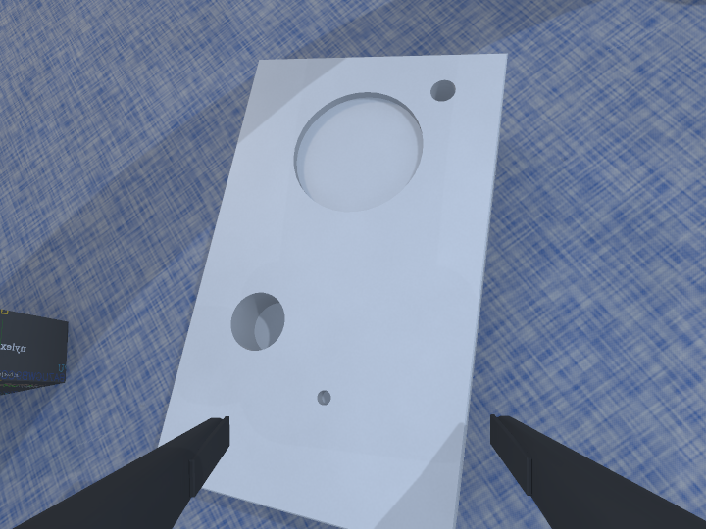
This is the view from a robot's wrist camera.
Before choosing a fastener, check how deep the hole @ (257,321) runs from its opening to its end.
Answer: 2 cm
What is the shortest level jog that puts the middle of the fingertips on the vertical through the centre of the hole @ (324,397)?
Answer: 2 cm
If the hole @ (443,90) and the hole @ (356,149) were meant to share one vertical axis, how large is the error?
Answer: 4 cm
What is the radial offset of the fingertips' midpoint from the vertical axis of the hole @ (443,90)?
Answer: 12 cm
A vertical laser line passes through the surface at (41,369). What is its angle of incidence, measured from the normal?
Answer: 90°
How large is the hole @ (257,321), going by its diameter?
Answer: 2 cm
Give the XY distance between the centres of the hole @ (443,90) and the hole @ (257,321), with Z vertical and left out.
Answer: 11 cm
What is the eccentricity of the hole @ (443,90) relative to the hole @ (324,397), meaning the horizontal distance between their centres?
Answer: 12 cm
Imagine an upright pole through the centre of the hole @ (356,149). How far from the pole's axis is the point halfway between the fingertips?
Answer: 10 cm
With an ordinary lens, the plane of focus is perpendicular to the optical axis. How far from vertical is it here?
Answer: 68°
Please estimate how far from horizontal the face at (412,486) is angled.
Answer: 0°
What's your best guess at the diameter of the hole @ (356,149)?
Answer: 5 cm
